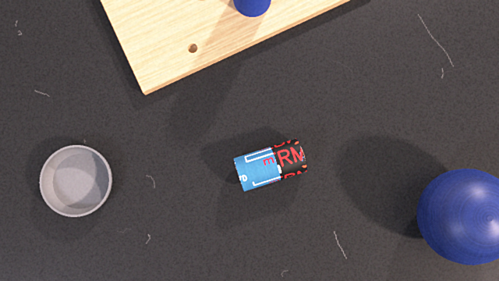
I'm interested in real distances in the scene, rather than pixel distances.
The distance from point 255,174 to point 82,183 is 0.135 meters.
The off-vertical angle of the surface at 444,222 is 40°.
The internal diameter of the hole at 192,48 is 0.008 meters.
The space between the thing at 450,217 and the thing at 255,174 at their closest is 0.083 meters.
